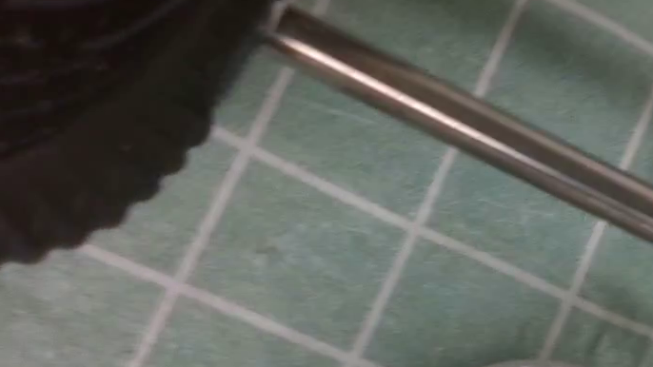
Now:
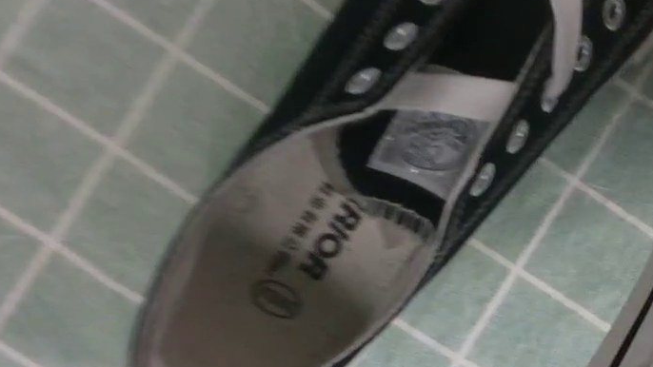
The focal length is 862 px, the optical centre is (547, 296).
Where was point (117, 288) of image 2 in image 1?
out of view
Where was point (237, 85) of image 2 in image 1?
out of view
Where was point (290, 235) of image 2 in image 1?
out of view
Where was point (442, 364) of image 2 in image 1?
out of view
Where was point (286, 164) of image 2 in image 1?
out of view
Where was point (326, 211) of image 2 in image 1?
out of view
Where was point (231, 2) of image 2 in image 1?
out of view
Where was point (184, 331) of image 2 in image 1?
out of view
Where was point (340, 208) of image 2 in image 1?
out of view
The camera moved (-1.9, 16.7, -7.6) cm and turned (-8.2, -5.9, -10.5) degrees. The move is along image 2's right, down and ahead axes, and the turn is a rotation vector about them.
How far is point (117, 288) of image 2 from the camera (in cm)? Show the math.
In image 1: out of view, so can't triangulate
Depth ≈ 30.5 cm
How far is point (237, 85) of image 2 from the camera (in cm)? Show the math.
In image 1: out of view, so can't triangulate
Depth ≈ 30.2 cm
